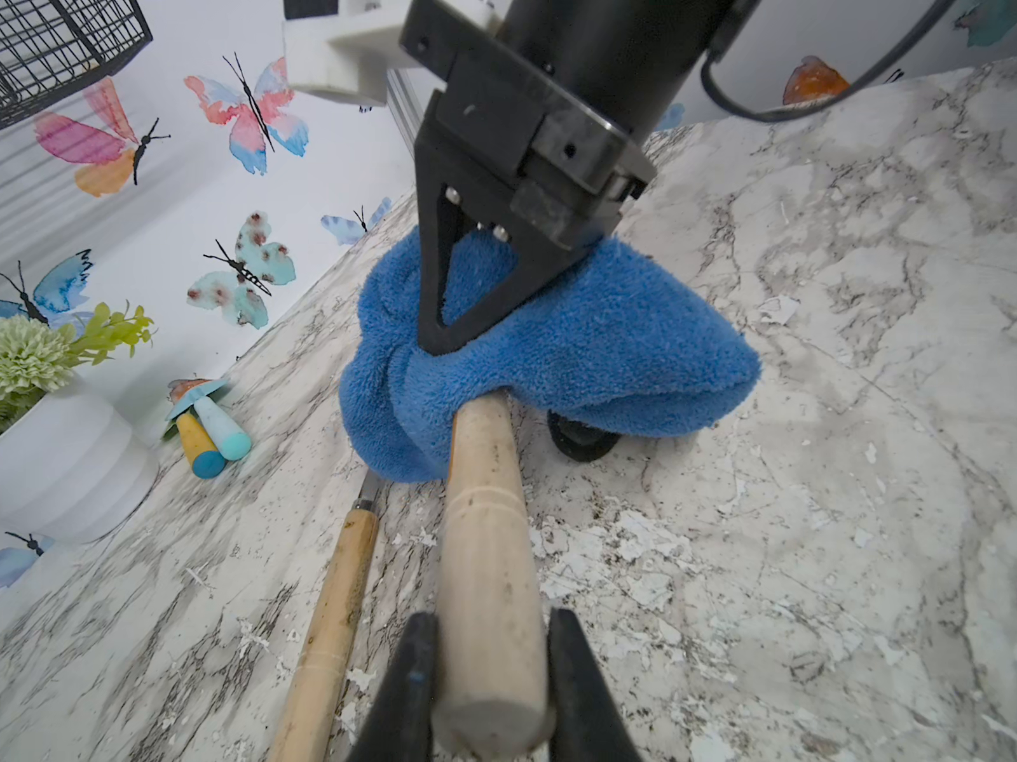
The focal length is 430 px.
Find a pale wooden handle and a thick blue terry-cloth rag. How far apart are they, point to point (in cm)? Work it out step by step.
Pale wooden handle: at (303, 728), depth ≈ 19.0 cm
Thick blue terry-cloth rag: at (617, 350), depth ≈ 13.9 cm
Gap in the image plane ≈ 19.6 cm
Depth gap = 19.0 - 13.9 = 5.1 cm
Total distance = √(gap in the image plane² + depth gap²) = √(19.6² + 5.1²) = 20.3 cm
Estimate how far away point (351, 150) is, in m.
0.657
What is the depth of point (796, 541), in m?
0.180
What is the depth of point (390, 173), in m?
0.715
